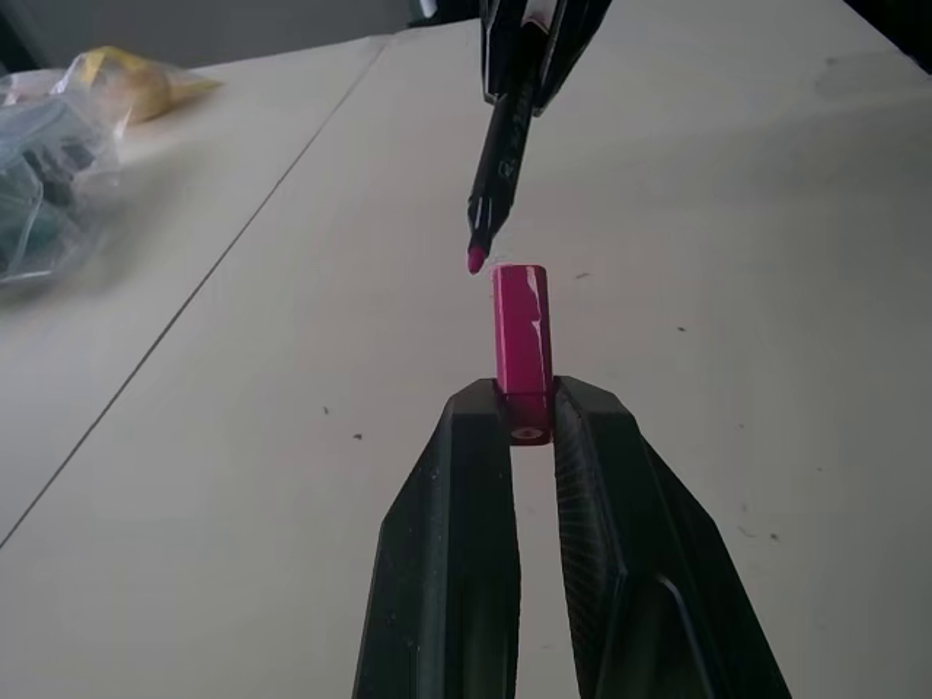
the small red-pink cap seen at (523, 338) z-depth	9.8 centimeters
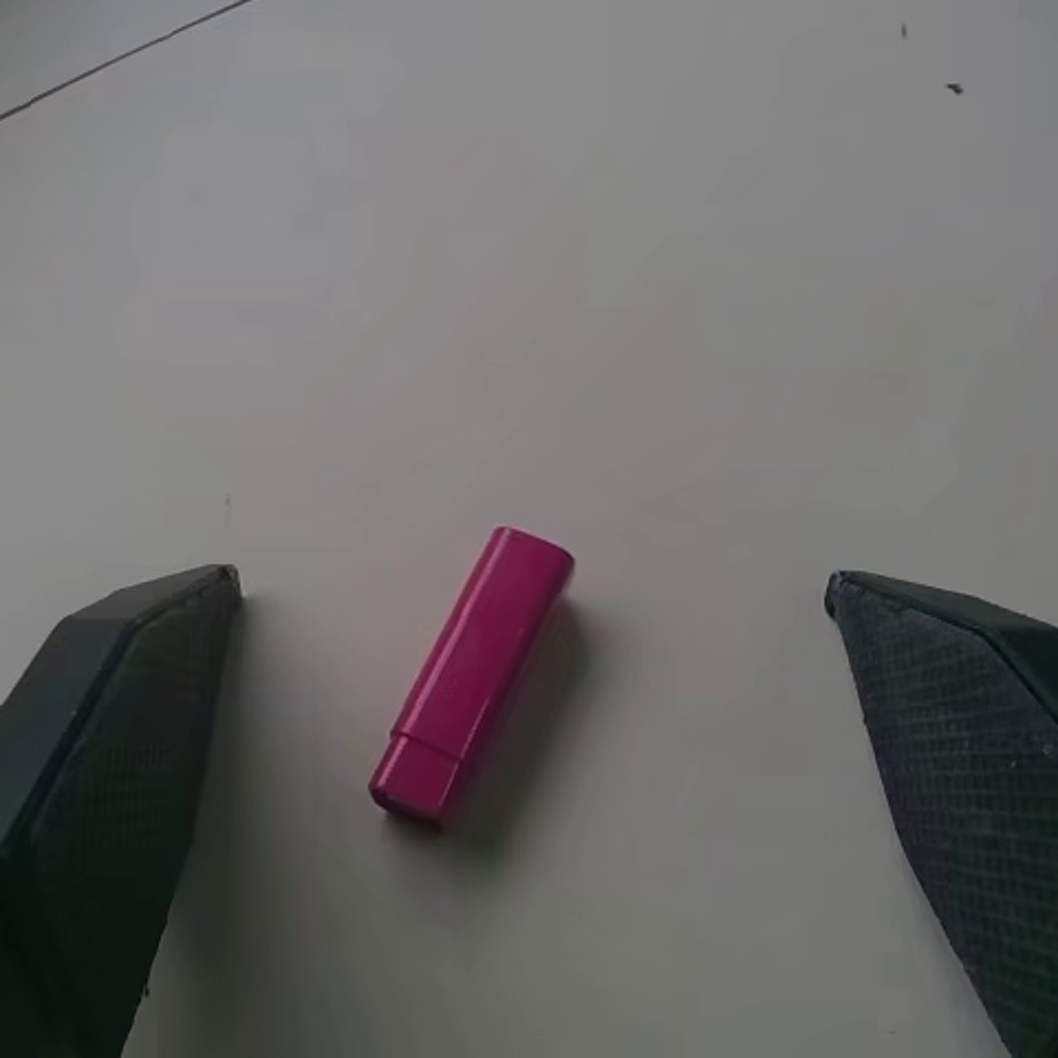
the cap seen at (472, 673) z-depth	8.7 centimeters
